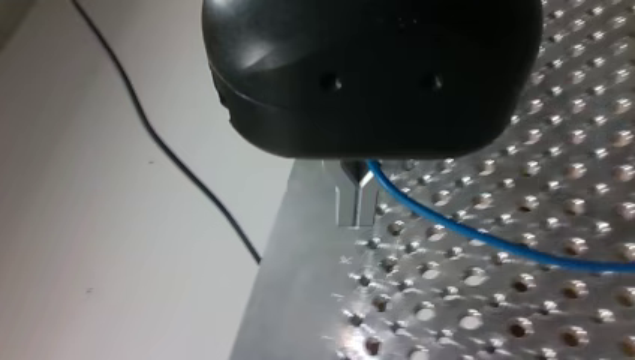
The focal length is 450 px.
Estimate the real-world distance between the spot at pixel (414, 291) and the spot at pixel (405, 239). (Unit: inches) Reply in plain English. The real-world distance between the spot at pixel (414, 291) and the spot at pixel (405, 239) is approximately 1.1 inches.
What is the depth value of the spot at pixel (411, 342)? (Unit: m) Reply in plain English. From where the picture was taken, the spot at pixel (411, 342) is about 0.206 meters away.
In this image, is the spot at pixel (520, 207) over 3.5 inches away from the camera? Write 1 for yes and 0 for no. 1
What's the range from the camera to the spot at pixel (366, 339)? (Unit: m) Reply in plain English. The distance from the camera to the spot at pixel (366, 339) is 0.213 meters.
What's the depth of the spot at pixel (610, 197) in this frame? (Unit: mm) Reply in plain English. In this image, the depth of the spot at pixel (610, 197) is roughly 208 millimeters.
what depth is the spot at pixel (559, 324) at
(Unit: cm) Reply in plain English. From the lens, the spot at pixel (559, 324) is about 19.0 centimeters away.
